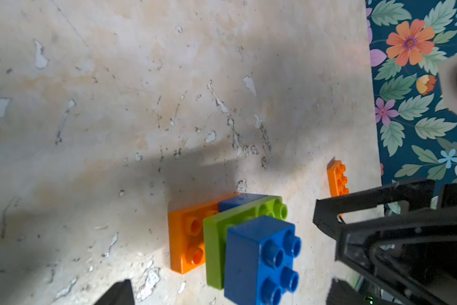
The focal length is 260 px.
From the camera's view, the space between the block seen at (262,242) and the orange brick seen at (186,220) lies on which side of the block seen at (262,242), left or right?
left
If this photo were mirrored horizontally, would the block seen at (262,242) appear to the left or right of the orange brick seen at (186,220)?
left
